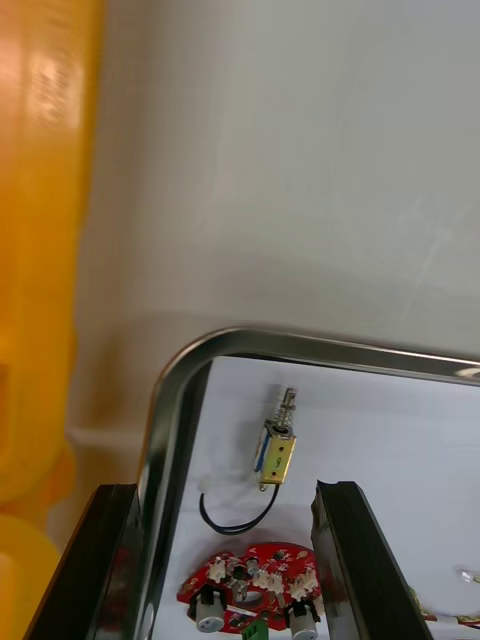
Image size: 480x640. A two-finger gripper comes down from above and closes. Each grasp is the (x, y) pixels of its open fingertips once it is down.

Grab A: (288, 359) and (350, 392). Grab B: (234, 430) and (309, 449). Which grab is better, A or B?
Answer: B

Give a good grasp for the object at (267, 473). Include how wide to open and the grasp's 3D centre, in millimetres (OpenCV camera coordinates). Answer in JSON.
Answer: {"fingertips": [[242, 430], [303, 443]], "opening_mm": 37, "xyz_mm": [24, 69, 215]}

